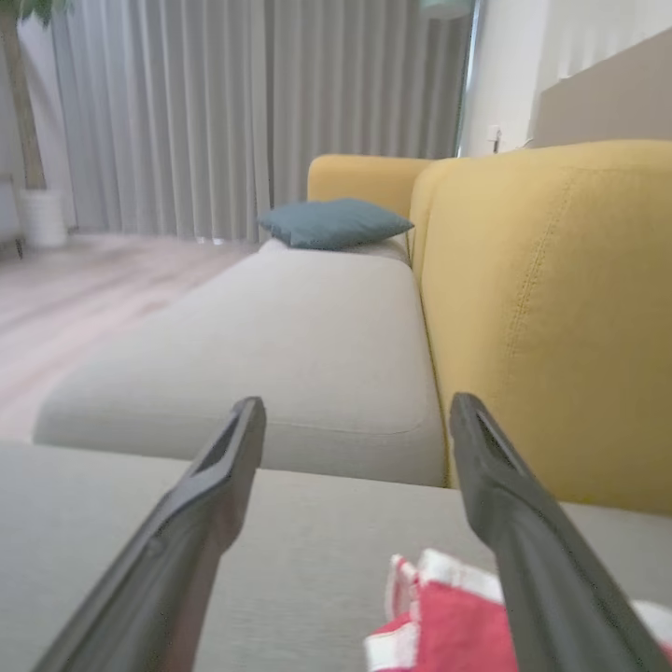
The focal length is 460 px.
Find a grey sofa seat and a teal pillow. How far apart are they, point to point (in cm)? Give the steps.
Grey sofa seat: pixel (295, 332), depth ≈ 78.4 cm
Teal pillow: pixel (319, 225), depth ≈ 160.3 cm
Difference across the image ≈ 44.6 cm
Depth difference = 160.3 − 78.4 = 81.9 cm
Distance = √(difference across the image² + depth difference²) = √(44.6² + 81.9²) = 93.3 cm
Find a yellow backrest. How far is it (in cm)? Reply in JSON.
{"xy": [623, 269], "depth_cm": 41.1}
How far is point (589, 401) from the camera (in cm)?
46.0
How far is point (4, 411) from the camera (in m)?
1.187
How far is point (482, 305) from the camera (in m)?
0.523
